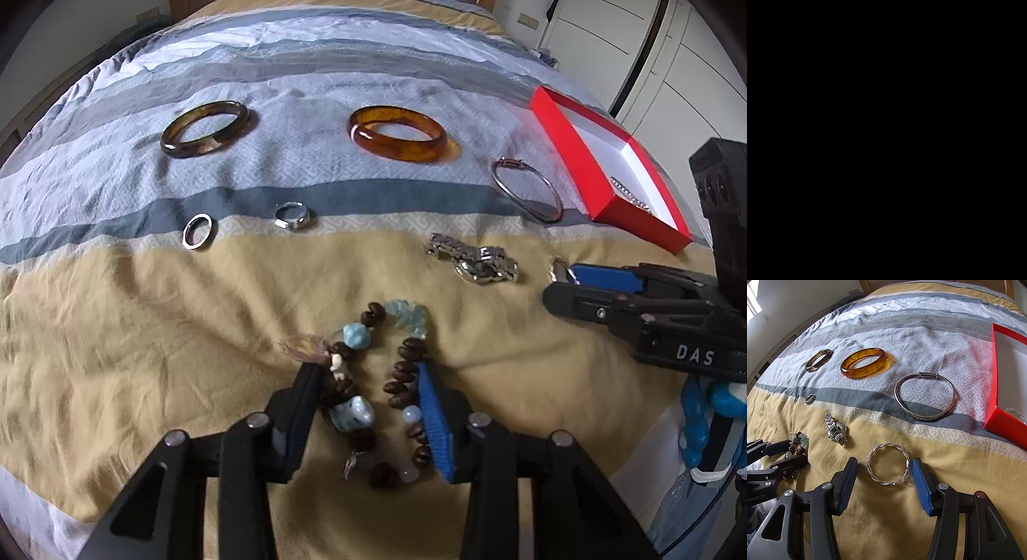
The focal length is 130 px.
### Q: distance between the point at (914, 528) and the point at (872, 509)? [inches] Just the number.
1.5

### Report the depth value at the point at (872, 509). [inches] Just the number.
3.6

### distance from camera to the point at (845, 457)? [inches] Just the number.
4.9

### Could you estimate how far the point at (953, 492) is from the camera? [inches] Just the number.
2.5

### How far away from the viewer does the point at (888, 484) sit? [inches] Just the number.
4.1

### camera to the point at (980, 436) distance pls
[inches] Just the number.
3.9

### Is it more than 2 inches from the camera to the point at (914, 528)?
Yes

